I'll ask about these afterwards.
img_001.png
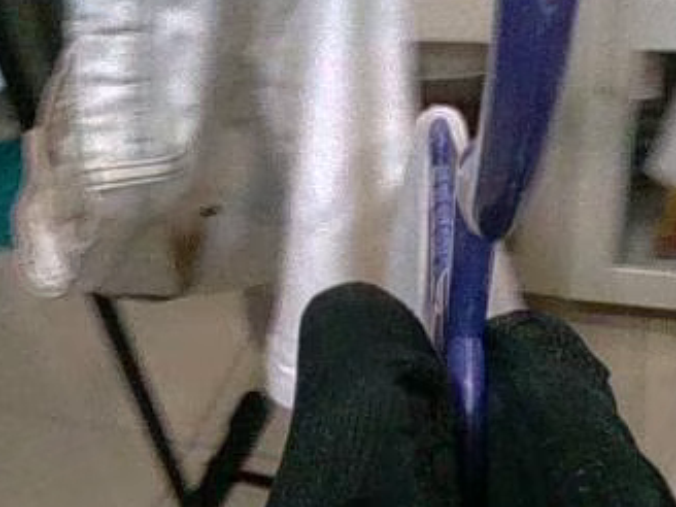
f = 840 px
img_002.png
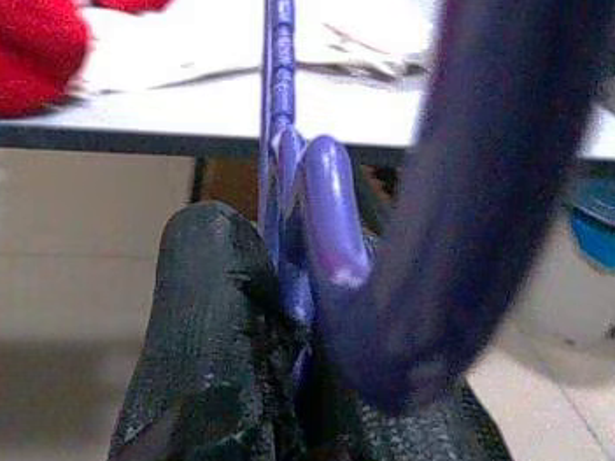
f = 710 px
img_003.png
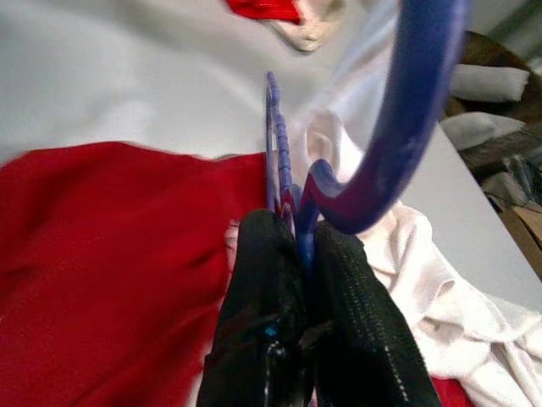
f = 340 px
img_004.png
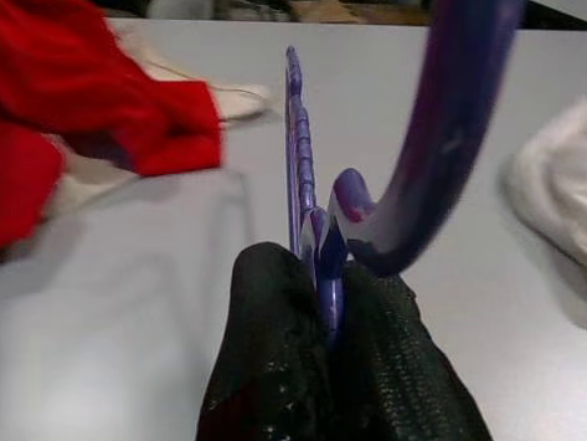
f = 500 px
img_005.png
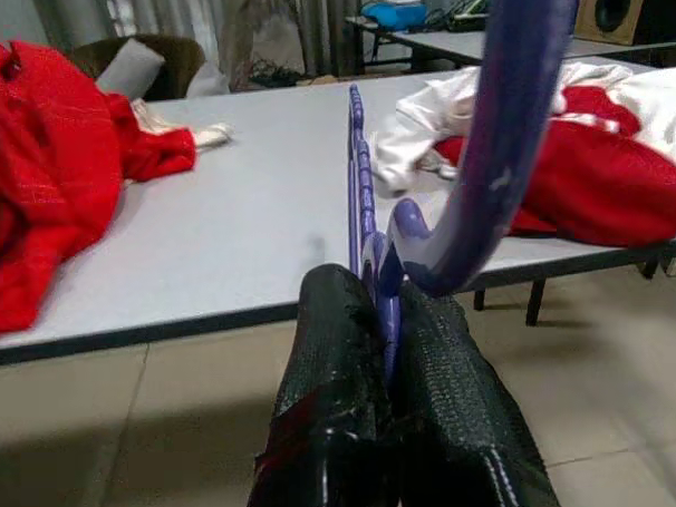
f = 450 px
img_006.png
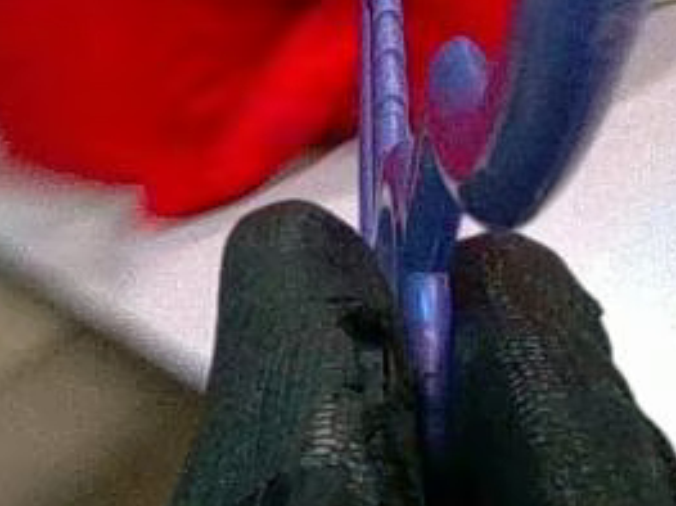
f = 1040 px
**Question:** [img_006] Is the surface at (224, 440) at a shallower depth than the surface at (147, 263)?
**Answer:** yes

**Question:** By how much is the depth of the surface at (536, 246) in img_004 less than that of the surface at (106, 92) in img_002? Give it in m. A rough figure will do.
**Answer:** 0.12

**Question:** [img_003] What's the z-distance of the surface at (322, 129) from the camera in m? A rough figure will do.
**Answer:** 0.26

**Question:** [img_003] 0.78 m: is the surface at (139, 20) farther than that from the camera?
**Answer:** no

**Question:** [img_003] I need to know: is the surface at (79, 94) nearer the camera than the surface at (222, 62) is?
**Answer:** yes

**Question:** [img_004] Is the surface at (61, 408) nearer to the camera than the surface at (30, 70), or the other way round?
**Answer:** surface at (61, 408)

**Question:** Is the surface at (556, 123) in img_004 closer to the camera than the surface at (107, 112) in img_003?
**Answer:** no

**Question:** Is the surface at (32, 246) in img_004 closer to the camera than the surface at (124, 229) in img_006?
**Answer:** yes

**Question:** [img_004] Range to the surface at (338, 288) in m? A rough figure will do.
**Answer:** 0.08

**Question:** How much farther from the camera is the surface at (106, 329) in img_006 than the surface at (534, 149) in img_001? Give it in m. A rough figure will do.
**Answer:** 0.23

